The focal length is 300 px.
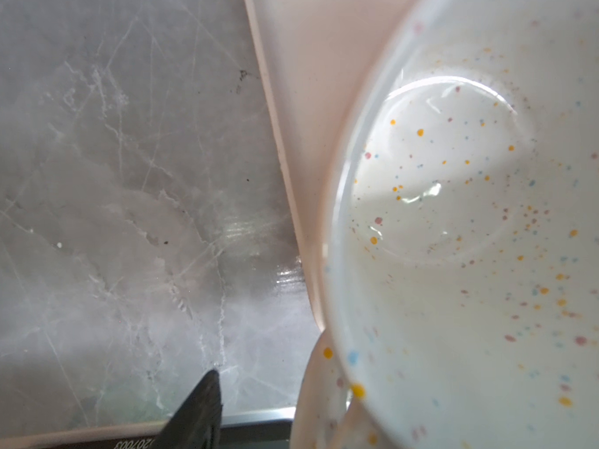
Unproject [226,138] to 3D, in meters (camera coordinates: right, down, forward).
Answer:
(-0.033, -0.037, 0.135)

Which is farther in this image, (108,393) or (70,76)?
(108,393)

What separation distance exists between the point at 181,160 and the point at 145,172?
0.019 meters

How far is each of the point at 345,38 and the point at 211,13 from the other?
57mm

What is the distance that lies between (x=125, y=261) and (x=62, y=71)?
8.9 centimetres

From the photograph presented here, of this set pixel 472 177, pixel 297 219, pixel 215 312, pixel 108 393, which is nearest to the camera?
pixel 472 177

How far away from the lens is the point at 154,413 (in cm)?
18.4

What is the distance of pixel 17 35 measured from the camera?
0.435 ft

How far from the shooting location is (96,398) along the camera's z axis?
18.5 centimetres

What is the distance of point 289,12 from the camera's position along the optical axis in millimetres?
116

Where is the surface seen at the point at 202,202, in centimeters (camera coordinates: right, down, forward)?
(-4.7, -1.0, 14.5)

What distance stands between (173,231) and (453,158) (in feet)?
0.432

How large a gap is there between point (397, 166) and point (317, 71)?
0.049 meters

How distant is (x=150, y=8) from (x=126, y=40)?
0.017 metres

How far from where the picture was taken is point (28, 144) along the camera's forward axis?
0.146 m

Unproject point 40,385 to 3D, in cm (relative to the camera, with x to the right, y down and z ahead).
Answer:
(-16.1, 9.4, 18.7)

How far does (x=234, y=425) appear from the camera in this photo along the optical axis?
18.0cm

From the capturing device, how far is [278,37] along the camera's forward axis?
11.8cm

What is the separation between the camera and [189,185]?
0.469 ft

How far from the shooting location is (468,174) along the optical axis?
0.379ft

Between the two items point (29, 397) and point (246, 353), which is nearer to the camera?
point (246, 353)

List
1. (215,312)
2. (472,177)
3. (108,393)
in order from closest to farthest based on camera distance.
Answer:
(472,177)
(215,312)
(108,393)

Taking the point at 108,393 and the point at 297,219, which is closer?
the point at 297,219
